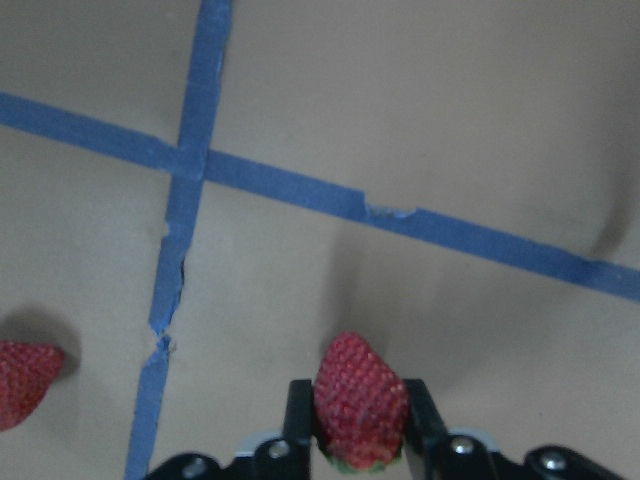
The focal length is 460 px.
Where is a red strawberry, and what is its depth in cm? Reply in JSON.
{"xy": [361, 399], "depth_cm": 13.2}
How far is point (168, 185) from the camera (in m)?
0.14
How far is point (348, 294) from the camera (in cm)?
15.3
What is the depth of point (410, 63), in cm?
12.8
